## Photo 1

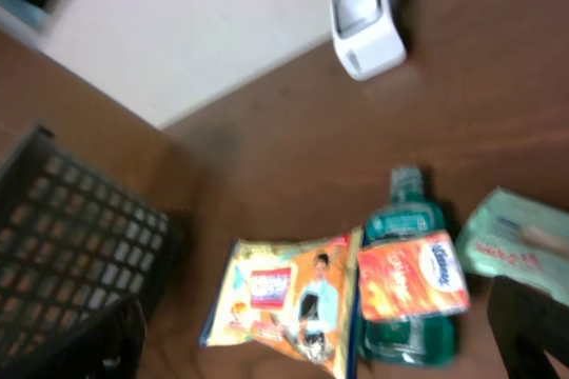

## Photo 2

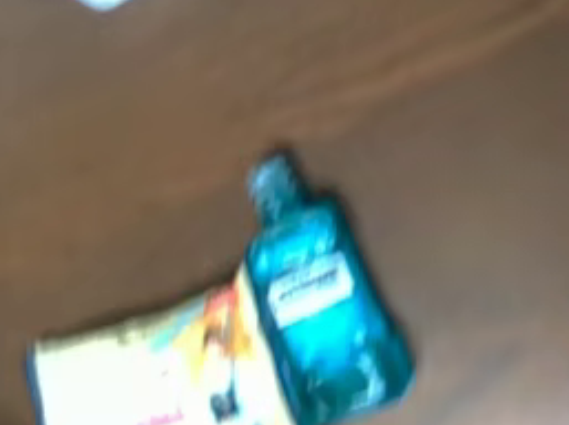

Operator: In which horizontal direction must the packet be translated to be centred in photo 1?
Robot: left
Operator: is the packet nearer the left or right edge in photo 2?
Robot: left
